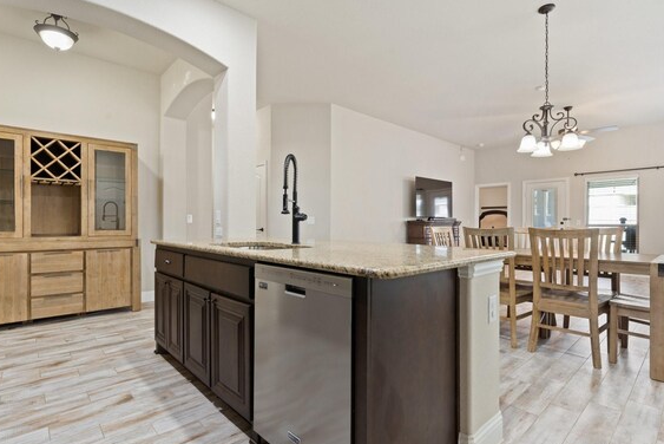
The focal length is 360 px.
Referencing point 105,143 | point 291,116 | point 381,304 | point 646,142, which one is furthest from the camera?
point 646,142

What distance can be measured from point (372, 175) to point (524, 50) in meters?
2.87

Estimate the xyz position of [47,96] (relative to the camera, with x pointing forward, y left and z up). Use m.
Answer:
(3.91, 3.11, 1.37)

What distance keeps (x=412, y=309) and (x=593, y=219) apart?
7.79 metres

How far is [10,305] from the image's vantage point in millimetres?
3406

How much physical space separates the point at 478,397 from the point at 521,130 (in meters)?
6.80

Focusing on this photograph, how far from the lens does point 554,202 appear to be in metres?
7.79

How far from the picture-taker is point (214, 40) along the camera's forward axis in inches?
116

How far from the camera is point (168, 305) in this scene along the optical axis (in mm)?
2541

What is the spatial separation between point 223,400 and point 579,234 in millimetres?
2598

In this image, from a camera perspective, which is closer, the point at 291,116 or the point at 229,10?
the point at 229,10

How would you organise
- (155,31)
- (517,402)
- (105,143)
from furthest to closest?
(105,143) > (155,31) > (517,402)

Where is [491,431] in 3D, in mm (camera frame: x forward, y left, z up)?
(1649, -731, -965)

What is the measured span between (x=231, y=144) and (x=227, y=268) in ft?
4.85

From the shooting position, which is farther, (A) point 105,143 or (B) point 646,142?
(B) point 646,142

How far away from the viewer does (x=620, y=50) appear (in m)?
3.87

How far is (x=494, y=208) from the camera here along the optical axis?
30.6 feet

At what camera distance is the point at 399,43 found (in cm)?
371

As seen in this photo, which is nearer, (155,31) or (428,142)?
(155,31)

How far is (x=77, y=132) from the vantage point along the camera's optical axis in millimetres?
4073

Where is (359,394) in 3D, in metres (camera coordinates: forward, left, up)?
(1.18, -0.09, -0.57)

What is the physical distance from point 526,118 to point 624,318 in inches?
165

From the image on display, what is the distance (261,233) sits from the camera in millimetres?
5778
